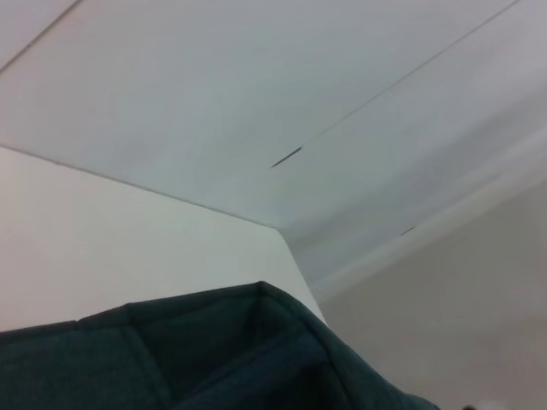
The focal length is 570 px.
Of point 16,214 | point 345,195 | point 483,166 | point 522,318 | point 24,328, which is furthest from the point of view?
point 522,318

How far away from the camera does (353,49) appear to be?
1.780 ft

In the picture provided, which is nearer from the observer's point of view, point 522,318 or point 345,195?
point 345,195

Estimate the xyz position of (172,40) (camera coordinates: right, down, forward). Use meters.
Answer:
(-0.076, -0.125, 0.434)

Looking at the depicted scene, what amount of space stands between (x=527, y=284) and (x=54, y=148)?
1230mm

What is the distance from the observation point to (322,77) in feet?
1.848

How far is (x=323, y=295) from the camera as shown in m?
1.519

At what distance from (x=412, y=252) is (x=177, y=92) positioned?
111.1 cm

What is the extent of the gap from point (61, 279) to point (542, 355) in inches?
49.80

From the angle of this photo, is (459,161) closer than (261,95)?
No

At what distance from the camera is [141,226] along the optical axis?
0.580 meters

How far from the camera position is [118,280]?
50.0cm

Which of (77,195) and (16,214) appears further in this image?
(77,195)

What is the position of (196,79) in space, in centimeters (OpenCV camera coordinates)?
(-6.6, -10.7, 48.6)

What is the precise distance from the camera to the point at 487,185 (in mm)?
1215

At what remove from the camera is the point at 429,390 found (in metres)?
1.444

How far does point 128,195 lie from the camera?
0.589 m

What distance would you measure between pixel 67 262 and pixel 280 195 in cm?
39.3

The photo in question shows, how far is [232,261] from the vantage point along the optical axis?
28.59 inches

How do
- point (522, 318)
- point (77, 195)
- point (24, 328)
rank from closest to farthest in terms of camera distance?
point (24, 328)
point (77, 195)
point (522, 318)

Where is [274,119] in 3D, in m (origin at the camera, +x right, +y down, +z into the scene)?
(0.001, -0.090, 0.600)

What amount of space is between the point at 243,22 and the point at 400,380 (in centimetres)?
123.3

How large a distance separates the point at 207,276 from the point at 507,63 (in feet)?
1.463
